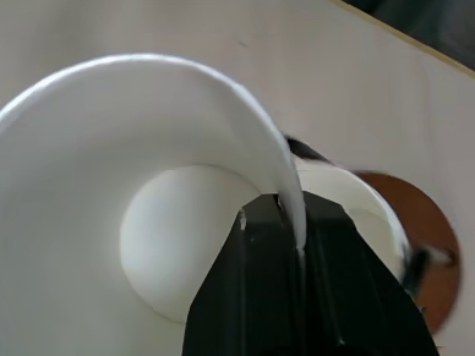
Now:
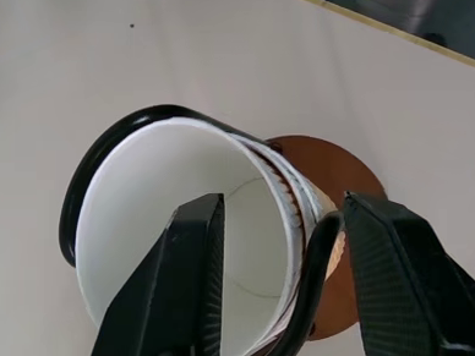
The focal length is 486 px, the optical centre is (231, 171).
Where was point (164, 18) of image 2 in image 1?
[265, 40]
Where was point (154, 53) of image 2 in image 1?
[252, 70]
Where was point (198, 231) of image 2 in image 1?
on the gripper
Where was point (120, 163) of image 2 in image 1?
moved
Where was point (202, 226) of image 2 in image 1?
on the gripper
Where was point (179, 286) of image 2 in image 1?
on the gripper
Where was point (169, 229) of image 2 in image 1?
on the gripper
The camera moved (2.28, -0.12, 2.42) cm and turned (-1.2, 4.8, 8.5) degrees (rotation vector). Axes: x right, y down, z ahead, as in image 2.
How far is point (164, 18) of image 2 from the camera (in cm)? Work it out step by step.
In image 1: (265, 40)
Lens distortion: small
With the camera's turn undone = (265, 40) rotated by (1.2, -4.8, -8.5) degrees = (204, 29)
Shift in x = 204 - 164 = 40 px
Pixels from centre = 204 - 231 = -27 px
Depth = (focal length * move right - pixels from centre * move ahead) / shift = (486 * 2.28 - (-27) * 2.42) / 40 = (1108.08 - (-65.34)) / 40 = 1173.42 / 40 = 29.3 cm
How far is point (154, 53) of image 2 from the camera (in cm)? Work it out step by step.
In image 1: (252, 70)
Lens distortion: small
With the camera's turn undone = (252, 70) rotated by (1.2, -4.8, -8.5) degrees = (195, 60)
Shift in x = 195 - 154 = 41 px
Pixels from centre = 195 - 231 = -36 px
Depth = (focal length * move right - pixels from centre * move ahead) / shift = (486 * 2.28 - (-36) * 2.42) / 41 = (1108.08 - (-87.12)) / 41 = 1195.2 / 41 = 29.2 cm
